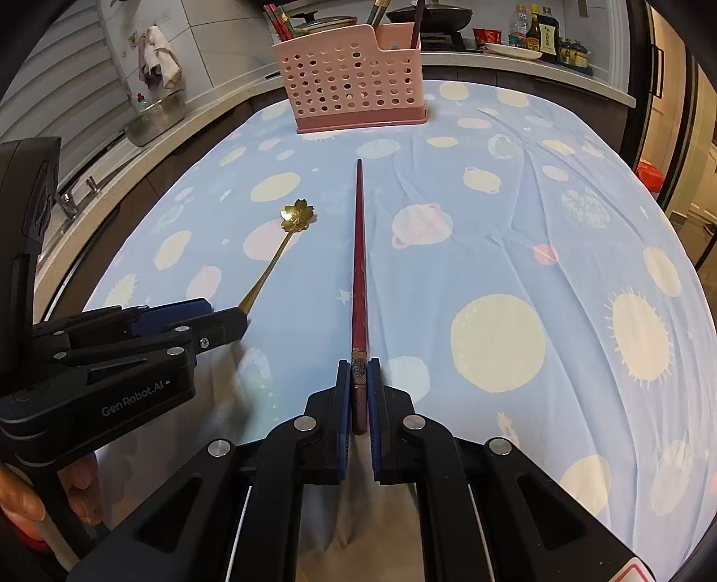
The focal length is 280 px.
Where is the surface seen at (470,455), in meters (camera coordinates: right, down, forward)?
(0.032, 0.045, 0.068)

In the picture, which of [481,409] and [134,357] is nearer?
[134,357]

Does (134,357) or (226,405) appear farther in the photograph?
(226,405)

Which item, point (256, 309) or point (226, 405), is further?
point (256, 309)

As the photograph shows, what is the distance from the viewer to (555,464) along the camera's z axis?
0.277 feet

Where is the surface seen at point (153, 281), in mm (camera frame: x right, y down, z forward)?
(-193, -18, 207)

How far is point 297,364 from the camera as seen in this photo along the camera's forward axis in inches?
5.41

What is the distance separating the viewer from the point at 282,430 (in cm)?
7.3

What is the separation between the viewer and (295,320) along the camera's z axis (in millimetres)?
154

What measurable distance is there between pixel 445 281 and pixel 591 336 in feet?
0.308

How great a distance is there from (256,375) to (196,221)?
0.666ft

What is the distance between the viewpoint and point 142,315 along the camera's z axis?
0.405 ft

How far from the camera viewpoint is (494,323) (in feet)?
0.431

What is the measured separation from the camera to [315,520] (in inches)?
3.58

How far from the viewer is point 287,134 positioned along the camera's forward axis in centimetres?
34.6

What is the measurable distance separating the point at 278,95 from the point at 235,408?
965 millimetres

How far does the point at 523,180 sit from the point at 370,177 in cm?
13.8

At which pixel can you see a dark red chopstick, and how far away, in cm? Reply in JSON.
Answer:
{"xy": [359, 251], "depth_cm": 17.2}
